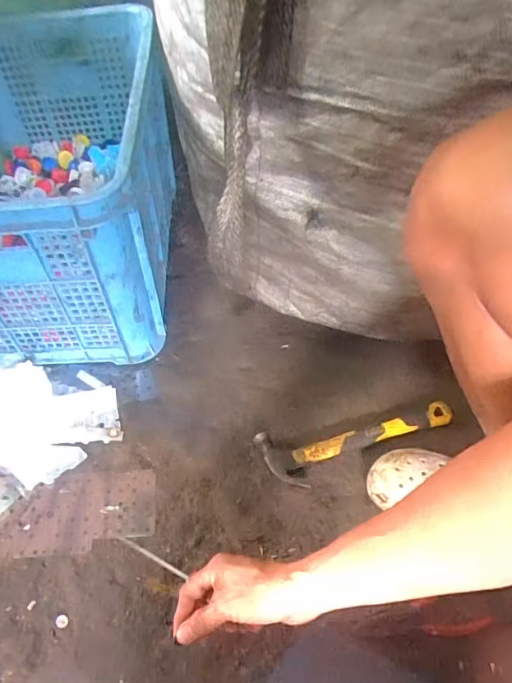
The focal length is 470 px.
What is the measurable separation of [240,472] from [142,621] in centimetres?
23.2

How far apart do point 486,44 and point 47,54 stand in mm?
627

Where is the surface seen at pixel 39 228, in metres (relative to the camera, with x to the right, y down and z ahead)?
(-0.243, -0.124, 0.523)

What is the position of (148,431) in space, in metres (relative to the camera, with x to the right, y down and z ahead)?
(-0.162, 0.136, 0.671)

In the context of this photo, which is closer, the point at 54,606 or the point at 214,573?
the point at 214,573

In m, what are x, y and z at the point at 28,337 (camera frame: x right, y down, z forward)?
(-0.344, -0.005, 0.678)

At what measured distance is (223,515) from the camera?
23.73 inches

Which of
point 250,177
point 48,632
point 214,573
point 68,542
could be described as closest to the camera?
point 214,573

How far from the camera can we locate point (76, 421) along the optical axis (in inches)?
25.97

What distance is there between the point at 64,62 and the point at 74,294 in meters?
0.398

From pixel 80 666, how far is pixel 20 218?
511mm

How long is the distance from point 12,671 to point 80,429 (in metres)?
0.316

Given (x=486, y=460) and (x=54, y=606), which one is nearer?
(x=486, y=460)

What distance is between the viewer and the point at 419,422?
0.692 meters

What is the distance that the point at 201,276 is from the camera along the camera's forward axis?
89.1 cm

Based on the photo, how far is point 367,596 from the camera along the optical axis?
365 mm

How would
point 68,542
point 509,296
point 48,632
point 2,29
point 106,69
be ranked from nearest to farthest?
point 509,296 → point 48,632 → point 68,542 → point 2,29 → point 106,69

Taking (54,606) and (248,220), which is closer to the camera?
(54,606)

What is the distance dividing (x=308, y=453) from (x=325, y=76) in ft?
1.400

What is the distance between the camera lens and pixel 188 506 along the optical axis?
1.993 feet

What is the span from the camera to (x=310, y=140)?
56.2 centimetres

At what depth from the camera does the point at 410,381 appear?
748 mm

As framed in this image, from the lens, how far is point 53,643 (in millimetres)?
479
